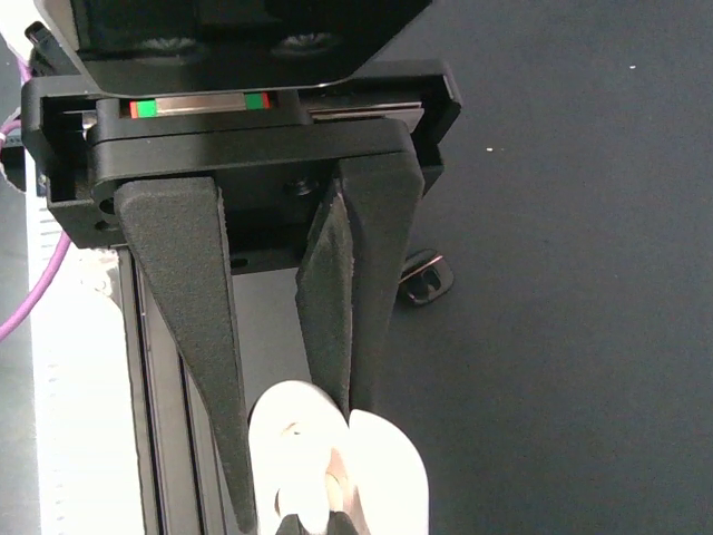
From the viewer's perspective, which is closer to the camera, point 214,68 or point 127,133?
point 214,68

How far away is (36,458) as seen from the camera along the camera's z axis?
0.329m

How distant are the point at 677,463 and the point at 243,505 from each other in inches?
18.90

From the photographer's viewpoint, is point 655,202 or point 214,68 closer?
point 214,68

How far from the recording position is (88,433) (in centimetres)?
34.1

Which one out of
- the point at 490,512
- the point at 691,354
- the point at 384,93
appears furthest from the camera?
the point at 691,354

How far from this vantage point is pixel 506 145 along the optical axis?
51.5cm

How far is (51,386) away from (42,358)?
0.023 metres

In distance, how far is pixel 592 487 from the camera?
43.7 centimetres

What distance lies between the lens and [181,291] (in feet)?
0.314

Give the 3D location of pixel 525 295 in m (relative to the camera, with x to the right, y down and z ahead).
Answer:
(0.157, 0.027, 0.472)

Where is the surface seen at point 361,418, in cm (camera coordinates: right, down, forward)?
(0.1, 3.7, 11.7)

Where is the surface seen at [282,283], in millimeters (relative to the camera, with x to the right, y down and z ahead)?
(-65, 14, 416)

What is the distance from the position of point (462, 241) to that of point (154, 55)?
42.9cm

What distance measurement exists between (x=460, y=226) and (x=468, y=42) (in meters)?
0.219

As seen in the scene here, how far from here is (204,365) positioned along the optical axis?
0.104 metres

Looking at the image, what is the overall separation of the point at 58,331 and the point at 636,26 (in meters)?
0.707

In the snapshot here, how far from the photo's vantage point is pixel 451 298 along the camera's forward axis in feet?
1.484

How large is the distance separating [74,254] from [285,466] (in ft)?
1.125

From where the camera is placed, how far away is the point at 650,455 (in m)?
0.459

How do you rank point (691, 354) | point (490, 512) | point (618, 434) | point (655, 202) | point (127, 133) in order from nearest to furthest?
point (127, 133) → point (490, 512) → point (618, 434) → point (691, 354) → point (655, 202)

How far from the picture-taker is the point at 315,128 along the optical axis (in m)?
0.104

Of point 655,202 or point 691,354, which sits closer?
point 691,354
